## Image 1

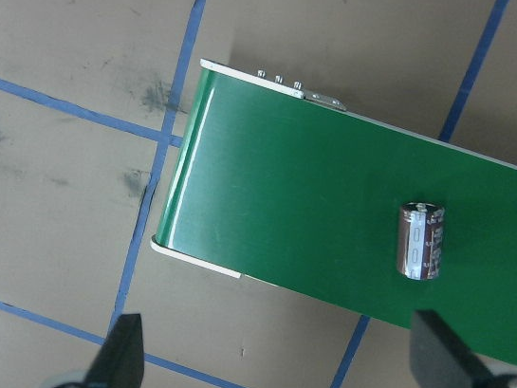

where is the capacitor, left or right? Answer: Right.
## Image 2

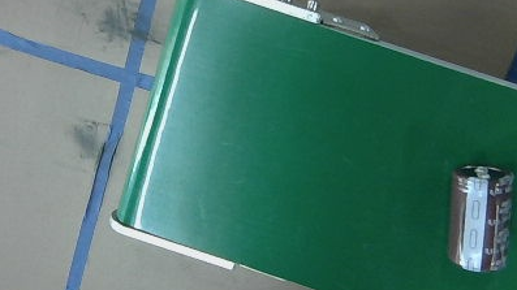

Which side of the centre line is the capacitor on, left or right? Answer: Right.
